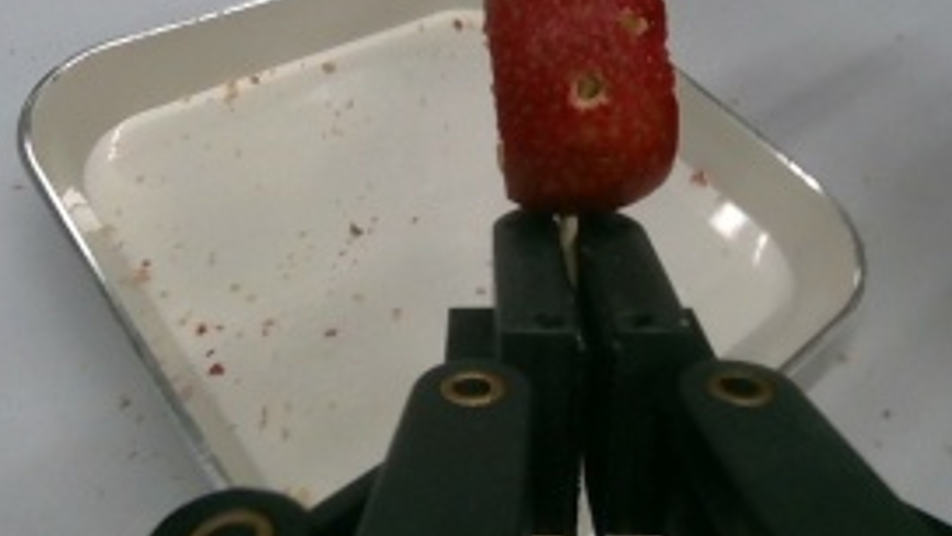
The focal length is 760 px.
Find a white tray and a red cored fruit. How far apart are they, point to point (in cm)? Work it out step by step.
White tray: pixel (257, 145), depth ≈ 18.4 cm
Red cored fruit: pixel (572, 8), depth ≈ 8.1 cm
Difference in the image plane ≈ 6.4 cm
Depth difference = 18.4 - 8.1 = 10.3 cm
Distance = sqrt(difference in the image plane^2 + depth difference^2) = sqrt(6.4^2 + 10.3^2) = 12.1 cm
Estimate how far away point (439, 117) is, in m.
0.20
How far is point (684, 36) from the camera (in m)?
0.25
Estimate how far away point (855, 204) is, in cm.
21.3
